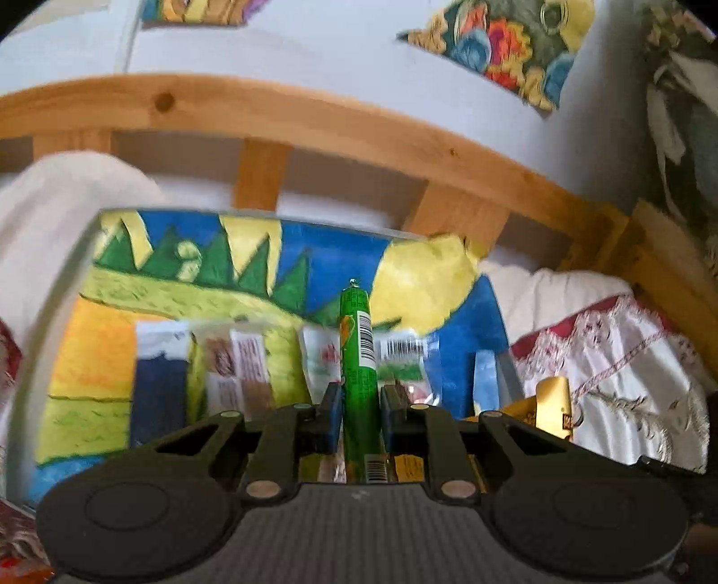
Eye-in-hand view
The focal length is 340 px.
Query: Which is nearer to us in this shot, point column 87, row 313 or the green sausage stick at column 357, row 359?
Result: Going with the green sausage stick at column 357, row 359.
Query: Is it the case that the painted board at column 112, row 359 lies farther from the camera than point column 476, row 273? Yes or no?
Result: no
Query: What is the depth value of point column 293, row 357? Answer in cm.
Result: About 23 centimetres.
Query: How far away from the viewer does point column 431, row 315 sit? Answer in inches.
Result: Roughly 11 inches.
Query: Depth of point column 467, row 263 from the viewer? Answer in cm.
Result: Around 29 centimetres.
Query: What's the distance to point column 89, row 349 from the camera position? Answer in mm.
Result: 178 millimetres from the camera.
